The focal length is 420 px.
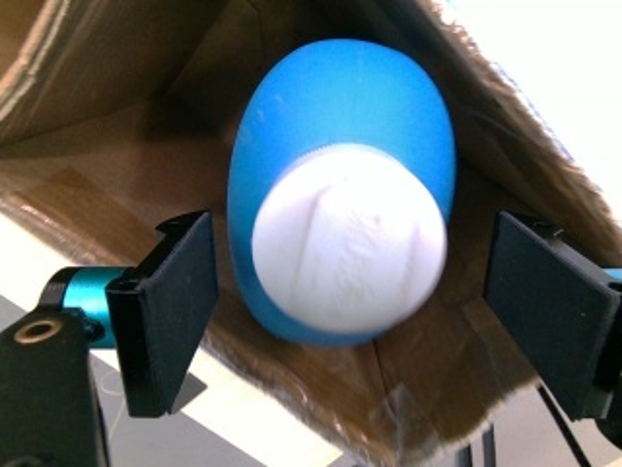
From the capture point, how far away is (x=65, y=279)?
0.081 m

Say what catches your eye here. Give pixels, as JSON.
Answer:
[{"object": "blue bottle", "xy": [341, 183]}]

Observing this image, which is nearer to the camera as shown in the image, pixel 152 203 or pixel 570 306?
pixel 570 306

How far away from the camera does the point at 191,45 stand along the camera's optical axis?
23.5 cm

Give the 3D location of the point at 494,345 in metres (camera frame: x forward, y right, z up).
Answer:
(0.139, 0.061, -0.037)

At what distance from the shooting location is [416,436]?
0.139 meters

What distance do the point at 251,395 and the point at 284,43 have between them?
258 mm

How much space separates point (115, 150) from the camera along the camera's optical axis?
17.0cm

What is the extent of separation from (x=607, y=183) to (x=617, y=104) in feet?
0.163

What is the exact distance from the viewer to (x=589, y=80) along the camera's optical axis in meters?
0.243

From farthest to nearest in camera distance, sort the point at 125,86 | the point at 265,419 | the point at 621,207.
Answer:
the point at 265,419 → the point at 621,207 → the point at 125,86

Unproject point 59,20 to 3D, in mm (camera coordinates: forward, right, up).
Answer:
(103, -62, 52)

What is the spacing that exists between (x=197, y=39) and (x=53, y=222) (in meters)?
0.162

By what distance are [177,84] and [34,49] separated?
6.30 inches

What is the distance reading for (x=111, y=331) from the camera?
0.255 feet

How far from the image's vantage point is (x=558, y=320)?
0.269 feet

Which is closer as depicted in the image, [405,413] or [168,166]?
[405,413]

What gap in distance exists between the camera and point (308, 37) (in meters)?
0.247
